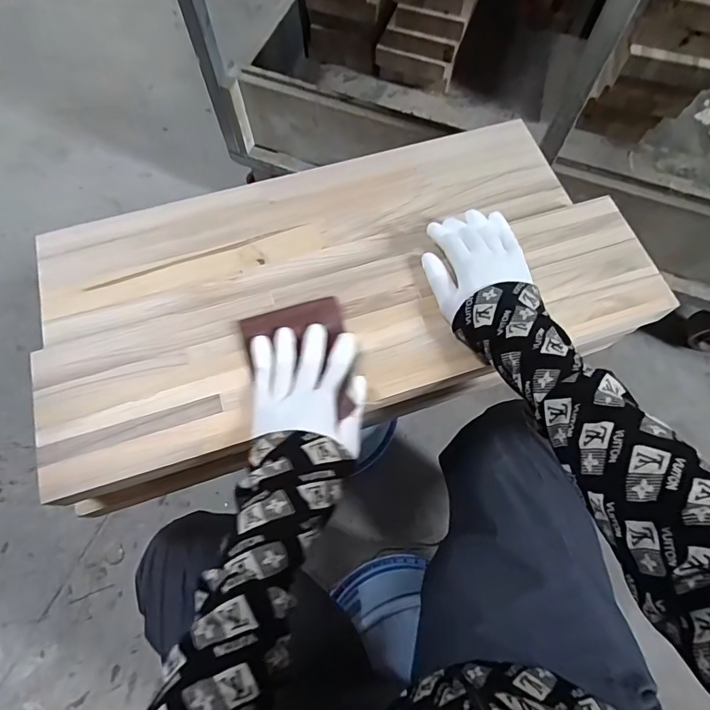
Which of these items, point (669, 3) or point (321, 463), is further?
point (669, 3)

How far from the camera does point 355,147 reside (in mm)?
842

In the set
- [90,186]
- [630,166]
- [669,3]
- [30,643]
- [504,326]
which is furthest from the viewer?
[90,186]

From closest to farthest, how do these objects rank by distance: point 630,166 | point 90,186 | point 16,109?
point 630,166 < point 90,186 < point 16,109

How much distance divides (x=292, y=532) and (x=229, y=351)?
0.195 m

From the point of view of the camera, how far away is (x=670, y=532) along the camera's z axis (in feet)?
0.910

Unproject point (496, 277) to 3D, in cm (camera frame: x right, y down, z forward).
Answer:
(13.8, -7.6, 44.1)

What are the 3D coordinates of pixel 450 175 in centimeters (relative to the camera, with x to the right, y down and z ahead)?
(12.3, -23.1, 58.1)

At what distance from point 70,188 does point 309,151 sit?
683 millimetres

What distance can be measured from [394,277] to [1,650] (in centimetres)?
94.0

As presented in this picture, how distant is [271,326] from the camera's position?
0.443 meters

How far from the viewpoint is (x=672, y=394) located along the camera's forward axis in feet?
3.093

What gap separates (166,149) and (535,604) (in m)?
1.296

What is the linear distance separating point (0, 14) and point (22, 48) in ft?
0.627

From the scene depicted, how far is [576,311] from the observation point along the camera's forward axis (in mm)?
469

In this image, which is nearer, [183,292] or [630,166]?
[183,292]

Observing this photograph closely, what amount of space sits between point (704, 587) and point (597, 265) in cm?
32.7

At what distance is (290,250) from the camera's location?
52.9 cm

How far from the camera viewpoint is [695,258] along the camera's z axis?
796mm

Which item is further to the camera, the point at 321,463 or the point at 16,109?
the point at 16,109

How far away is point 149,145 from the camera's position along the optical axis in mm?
1204

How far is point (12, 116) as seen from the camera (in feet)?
4.159

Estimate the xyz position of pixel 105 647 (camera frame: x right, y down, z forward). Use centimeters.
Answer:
(-43.6, 50.9, 78.5)
